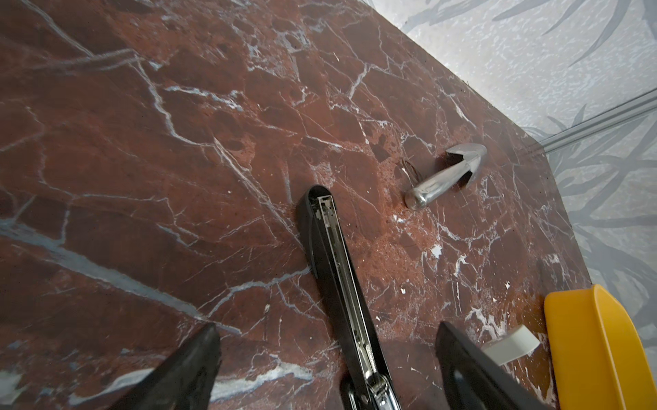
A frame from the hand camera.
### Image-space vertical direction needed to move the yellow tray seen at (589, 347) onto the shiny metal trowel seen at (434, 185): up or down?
Up

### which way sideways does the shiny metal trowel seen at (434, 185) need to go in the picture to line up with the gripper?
Left

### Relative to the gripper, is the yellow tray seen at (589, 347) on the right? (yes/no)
Yes

